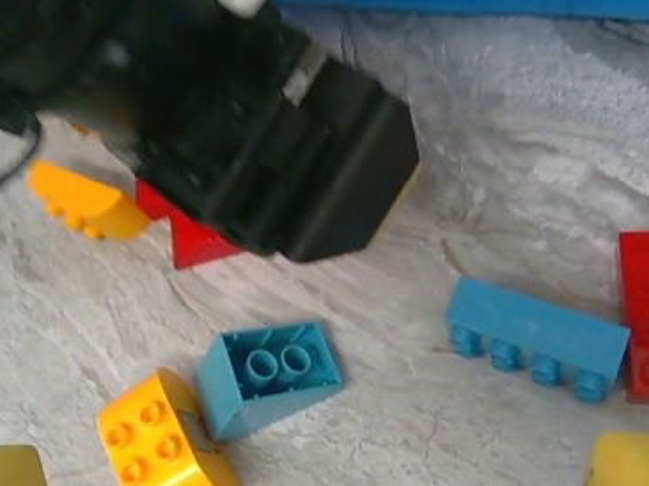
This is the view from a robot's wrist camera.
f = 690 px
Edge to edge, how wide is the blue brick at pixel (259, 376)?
1.6 in.
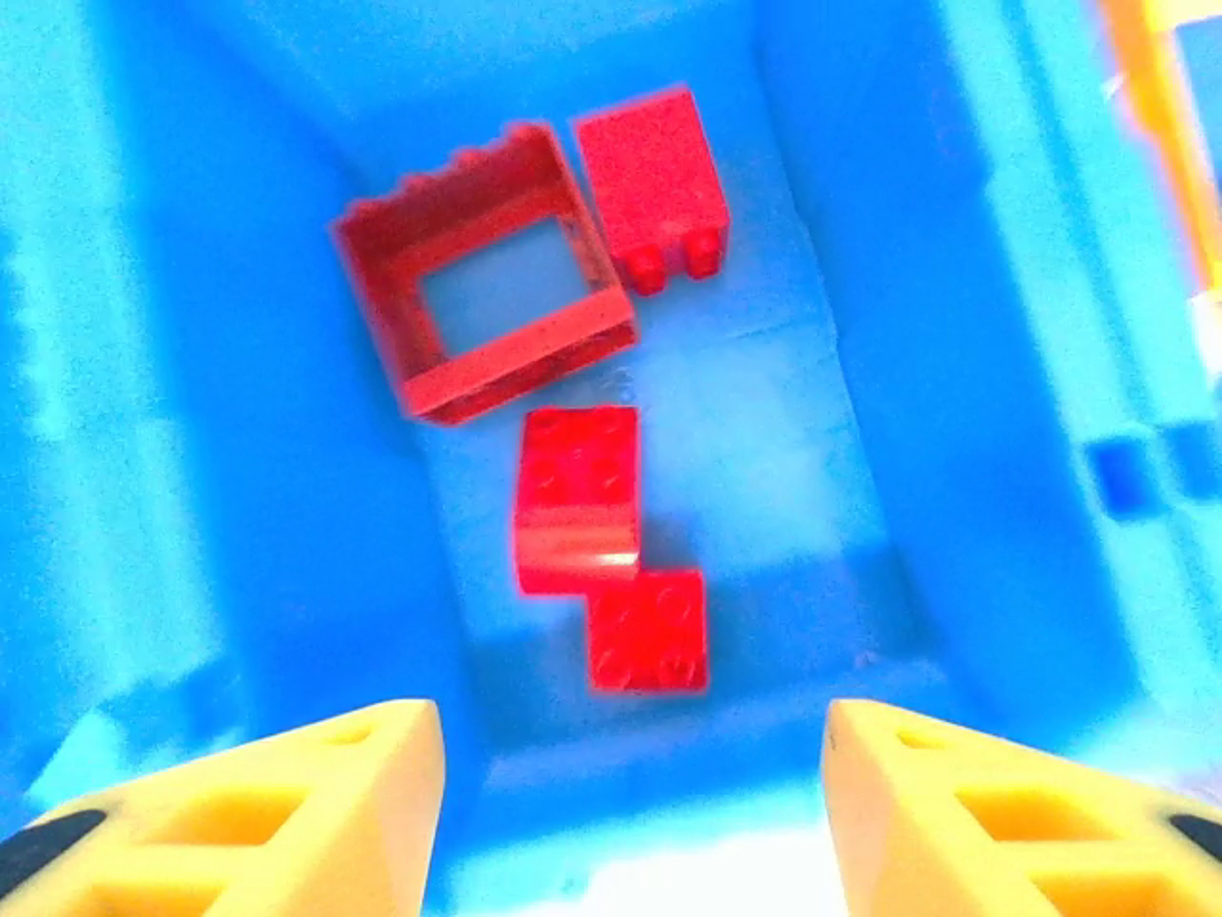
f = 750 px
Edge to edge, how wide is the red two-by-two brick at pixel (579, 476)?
1.2 in.
